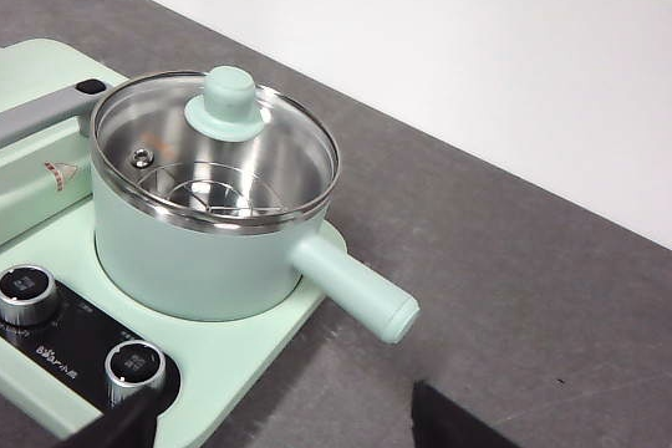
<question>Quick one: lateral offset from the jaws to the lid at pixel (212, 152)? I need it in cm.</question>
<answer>left: 4.7</answer>
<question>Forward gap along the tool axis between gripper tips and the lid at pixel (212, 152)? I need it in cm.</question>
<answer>26.5</answer>
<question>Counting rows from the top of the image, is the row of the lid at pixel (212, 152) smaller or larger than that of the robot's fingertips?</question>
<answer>smaller</answer>
